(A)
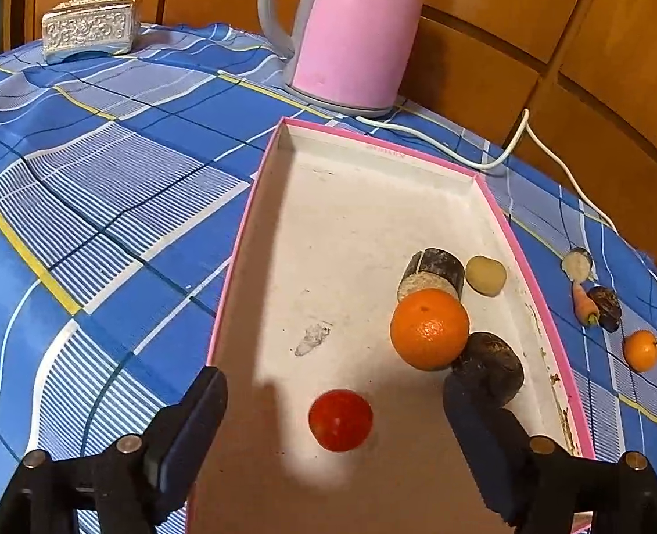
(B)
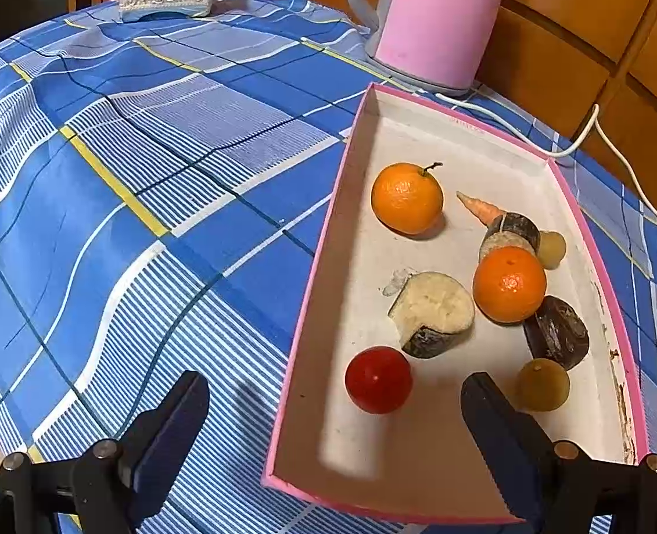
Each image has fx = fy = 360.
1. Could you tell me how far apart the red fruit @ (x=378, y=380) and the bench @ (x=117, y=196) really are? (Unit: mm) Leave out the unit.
169
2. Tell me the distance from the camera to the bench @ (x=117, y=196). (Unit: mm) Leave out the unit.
175
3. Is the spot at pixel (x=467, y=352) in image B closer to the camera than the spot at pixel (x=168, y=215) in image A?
yes
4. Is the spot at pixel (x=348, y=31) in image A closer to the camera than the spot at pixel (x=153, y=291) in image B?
no
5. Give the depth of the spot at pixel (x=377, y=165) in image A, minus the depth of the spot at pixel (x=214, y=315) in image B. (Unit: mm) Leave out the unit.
149
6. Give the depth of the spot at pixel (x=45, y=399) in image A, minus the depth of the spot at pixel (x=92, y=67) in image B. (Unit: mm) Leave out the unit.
-159
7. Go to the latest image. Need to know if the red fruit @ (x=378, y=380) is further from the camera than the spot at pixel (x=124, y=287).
no
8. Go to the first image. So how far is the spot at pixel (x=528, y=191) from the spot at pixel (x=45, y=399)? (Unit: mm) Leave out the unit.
521
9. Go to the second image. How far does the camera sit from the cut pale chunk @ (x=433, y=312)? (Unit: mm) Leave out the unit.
140
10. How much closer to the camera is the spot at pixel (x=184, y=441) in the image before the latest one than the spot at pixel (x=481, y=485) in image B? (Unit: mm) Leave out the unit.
47
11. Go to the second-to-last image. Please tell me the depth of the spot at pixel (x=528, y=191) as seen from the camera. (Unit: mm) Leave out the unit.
411
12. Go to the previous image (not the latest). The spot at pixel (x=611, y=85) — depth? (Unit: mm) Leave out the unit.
354
